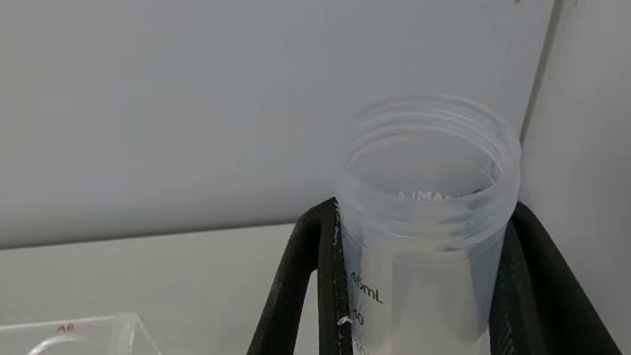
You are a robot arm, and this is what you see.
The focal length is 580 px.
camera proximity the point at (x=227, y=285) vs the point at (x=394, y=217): The point at (x=394, y=217)
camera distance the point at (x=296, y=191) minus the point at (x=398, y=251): 7.9 inches
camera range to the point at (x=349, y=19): 10.6 inches
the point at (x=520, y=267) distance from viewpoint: 5.4 inches
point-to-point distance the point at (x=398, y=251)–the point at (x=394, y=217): 0.4 inches
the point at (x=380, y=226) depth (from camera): 5.5 inches
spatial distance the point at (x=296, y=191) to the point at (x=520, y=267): 8.4 inches
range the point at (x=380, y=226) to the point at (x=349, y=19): 6.0 inches
